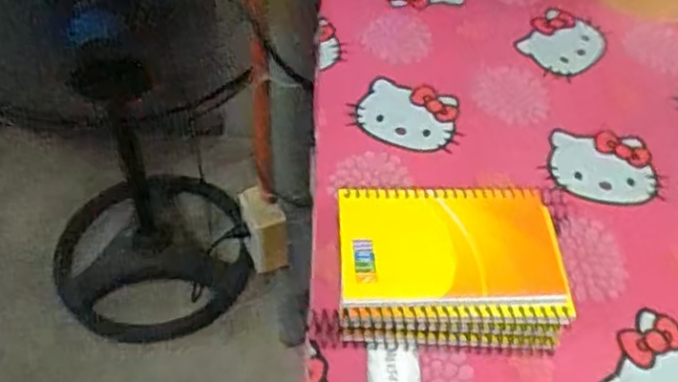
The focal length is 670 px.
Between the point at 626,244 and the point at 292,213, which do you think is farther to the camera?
the point at 292,213

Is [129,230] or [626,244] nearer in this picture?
[626,244]

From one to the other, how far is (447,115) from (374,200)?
14.4 centimetres

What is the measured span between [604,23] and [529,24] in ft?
0.234

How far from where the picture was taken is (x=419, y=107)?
54.7 cm

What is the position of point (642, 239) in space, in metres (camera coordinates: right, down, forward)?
(0.212, 0.034, 0.471)

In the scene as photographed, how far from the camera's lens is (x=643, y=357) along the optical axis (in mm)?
413

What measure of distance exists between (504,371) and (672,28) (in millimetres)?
387

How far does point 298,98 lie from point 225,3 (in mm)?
142

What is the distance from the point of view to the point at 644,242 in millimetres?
469

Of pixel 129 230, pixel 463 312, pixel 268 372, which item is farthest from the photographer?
pixel 129 230

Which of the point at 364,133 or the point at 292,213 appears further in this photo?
the point at 292,213

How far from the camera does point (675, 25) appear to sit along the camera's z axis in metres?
0.615

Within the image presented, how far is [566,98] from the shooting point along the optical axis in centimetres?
54.9

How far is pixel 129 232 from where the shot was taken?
58.76 inches

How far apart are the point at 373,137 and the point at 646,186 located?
8.19 inches

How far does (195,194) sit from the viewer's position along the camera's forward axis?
148.3 cm

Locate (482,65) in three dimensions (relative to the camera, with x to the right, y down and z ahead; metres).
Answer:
(0.124, -0.108, 0.580)

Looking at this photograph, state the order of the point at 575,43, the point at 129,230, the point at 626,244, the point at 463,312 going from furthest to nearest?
1. the point at 129,230
2. the point at 575,43
3. the point at 626,244
4. the point at 463,312

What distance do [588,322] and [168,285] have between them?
109.2 centimetres

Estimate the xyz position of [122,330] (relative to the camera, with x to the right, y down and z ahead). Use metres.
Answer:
(-0.447, 0.289, 1.390)

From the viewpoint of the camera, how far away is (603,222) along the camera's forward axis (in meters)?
0.472

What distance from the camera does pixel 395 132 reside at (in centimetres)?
52.7
